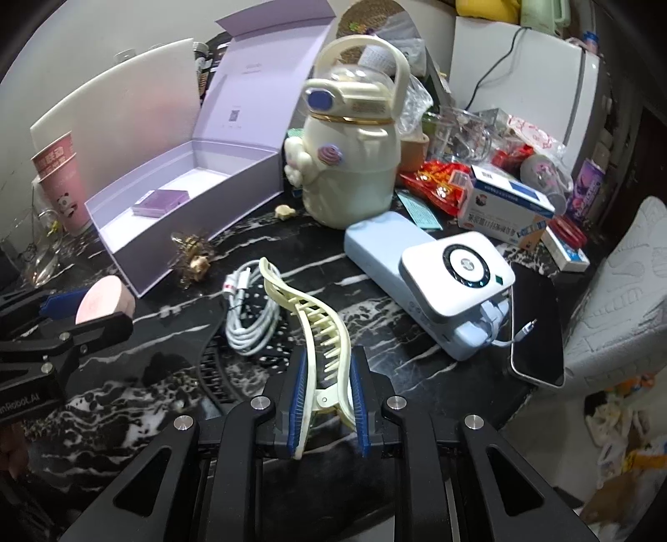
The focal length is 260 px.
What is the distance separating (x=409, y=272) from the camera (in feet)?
0.544

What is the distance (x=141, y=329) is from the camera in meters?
0.182

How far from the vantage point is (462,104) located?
627 mm

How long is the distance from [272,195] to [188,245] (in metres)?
0.142

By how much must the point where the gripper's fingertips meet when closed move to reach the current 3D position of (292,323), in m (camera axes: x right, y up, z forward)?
(-0.028, 0.008, 0.056)

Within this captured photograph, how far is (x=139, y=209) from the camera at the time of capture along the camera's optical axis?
0.286 meters

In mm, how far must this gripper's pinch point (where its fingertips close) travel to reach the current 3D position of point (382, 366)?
61

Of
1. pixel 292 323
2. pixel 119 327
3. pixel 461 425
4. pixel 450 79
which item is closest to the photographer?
pixel 461 425

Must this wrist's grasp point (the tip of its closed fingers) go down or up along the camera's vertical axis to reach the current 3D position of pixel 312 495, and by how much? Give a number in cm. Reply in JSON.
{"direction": "down", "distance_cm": 8.8}

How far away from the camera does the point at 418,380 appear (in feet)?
0.542

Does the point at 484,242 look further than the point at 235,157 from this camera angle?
No

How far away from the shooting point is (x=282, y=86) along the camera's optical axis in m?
0.260

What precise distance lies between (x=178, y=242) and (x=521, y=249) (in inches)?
15.96

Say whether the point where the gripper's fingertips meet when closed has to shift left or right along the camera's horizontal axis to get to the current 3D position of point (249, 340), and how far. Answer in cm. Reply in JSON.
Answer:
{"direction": "left", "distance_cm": 5.1}

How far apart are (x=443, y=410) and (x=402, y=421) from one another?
10.9 cm

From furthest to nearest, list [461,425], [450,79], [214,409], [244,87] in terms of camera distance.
[450,79], [244,87], [214,409], [461,425]

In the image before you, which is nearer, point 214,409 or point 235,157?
point 214,409

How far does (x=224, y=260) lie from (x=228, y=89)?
30.3 centimetres

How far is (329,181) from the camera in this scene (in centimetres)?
21.6

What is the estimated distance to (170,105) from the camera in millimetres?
291

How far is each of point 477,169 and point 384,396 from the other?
0.948ft

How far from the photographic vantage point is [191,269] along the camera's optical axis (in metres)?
0.206

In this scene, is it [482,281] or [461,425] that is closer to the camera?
[461,425]

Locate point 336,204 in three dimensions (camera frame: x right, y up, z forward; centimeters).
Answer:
(0.7, 7.5, 23.2)

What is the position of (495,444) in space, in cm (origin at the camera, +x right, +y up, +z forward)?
(4.7, -4.5, 5.1)

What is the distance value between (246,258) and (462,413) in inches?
9.03

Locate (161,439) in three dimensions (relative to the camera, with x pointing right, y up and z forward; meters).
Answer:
(-0.048, -0.045, 0.052)
